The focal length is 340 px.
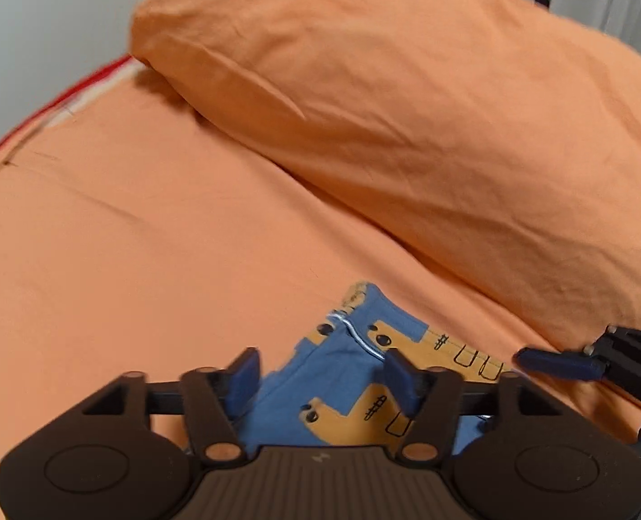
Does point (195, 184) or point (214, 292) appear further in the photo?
point (195, 184)

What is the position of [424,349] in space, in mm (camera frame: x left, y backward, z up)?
(-56, -169, -47)

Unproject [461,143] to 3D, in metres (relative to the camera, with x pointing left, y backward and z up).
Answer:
(-0.083, -0.178, 0.069)

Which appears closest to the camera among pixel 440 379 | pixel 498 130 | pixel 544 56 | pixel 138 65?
pixel 440 379

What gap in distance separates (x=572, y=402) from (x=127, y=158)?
41.4cm

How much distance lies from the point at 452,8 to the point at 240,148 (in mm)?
237

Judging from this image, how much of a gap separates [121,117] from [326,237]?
31.3 cm

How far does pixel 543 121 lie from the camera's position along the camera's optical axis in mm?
164

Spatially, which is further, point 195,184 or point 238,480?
point 195,184

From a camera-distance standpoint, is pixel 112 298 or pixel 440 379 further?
pixel 112 298

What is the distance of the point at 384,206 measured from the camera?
0.224 meters

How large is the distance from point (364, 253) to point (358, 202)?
40mm

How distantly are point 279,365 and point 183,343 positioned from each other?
0.056 meters

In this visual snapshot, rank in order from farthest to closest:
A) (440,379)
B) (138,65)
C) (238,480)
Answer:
(138,65)
(440,379)
(238,480)

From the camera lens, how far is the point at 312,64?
201 millimetres

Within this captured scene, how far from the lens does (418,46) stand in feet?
0.597

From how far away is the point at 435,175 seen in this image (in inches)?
7.63

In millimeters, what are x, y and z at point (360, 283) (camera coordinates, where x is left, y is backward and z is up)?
(-24, -202, -14)

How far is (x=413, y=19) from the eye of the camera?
0.201m

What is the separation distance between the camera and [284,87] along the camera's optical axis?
21.5cm

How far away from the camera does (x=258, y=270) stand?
208 mm

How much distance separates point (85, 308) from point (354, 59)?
0.238 metres

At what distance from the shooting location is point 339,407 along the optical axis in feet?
0.500
